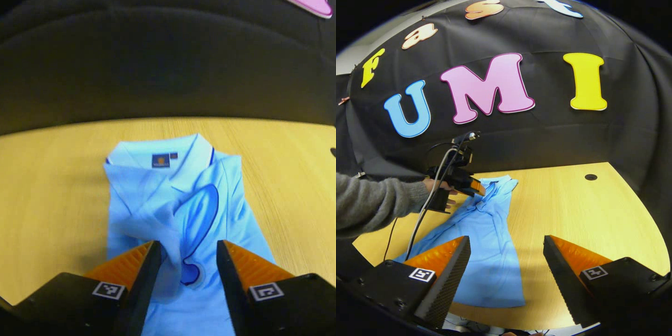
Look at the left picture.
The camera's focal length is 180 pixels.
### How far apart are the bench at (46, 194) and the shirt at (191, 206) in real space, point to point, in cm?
21.7 centimetres

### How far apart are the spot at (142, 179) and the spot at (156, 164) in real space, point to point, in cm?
4.3 centimetres

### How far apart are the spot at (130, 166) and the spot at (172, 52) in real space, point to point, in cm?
19.4 centimetres

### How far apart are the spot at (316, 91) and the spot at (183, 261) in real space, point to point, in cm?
40.8 centimetres

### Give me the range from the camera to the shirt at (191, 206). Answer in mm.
193 millimetres

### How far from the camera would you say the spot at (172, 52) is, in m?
0.185 metres

